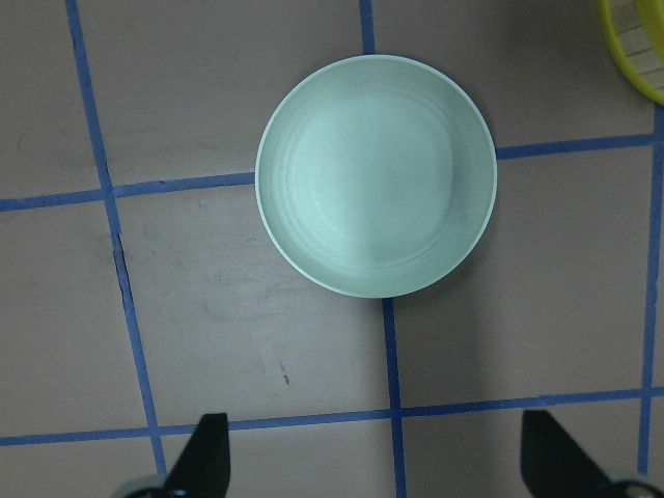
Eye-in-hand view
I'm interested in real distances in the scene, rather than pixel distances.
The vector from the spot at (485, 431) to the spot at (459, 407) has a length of 3.7 cm.
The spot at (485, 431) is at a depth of 46.8 cm.
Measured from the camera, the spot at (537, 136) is 40.8 cm away.
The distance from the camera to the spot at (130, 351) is 45.7 cm.
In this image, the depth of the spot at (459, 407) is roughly 46.3 cm.
